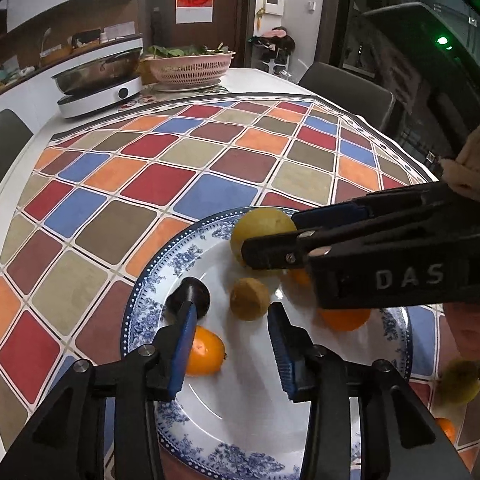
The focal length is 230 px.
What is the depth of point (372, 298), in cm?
5.8
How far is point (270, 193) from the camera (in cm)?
23.4
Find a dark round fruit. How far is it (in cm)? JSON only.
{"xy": [192, 290], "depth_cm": 14.0}
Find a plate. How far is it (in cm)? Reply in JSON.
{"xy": [231, 424], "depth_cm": 10.8}
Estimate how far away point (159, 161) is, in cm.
26.7
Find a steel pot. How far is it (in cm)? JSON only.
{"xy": [118, 70], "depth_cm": 36.3}
